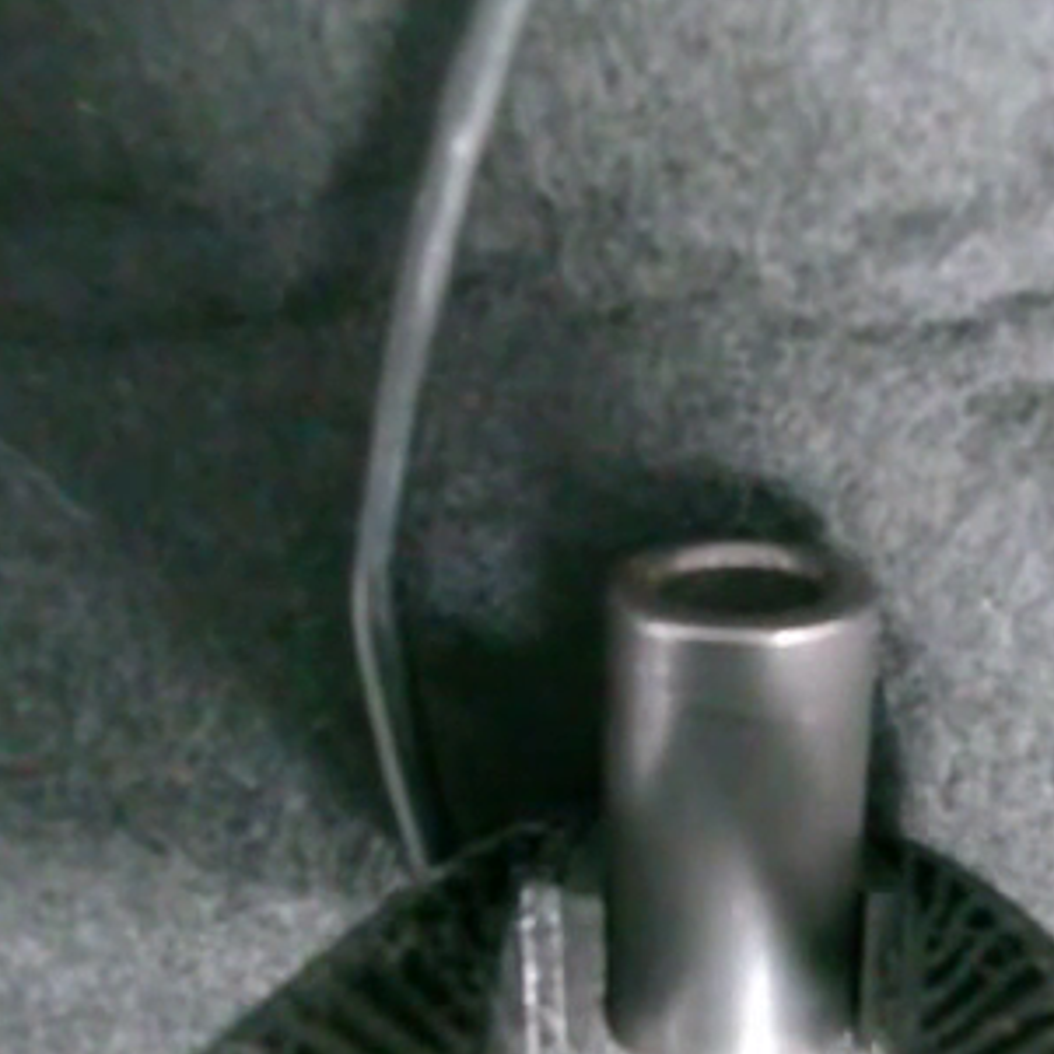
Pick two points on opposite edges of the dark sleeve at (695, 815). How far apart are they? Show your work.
Physical span: about 2.1 cm
Edge pixels: (604, 815), (866, 815)
Span in the image = 866 - 604 = 262 px
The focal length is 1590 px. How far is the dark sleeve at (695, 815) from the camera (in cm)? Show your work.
Depth = focal length * physical span / span in the image = 1590 * 2.1 / 262 = 12.7 cm
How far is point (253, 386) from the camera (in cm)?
14.2
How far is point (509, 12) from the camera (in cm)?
13.0
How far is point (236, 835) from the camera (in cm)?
15.6
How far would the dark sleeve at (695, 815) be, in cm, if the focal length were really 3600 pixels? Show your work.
Depth = focal length * physical span / span in the image = 3600 * 2.1 / 262 = 28.9 cm
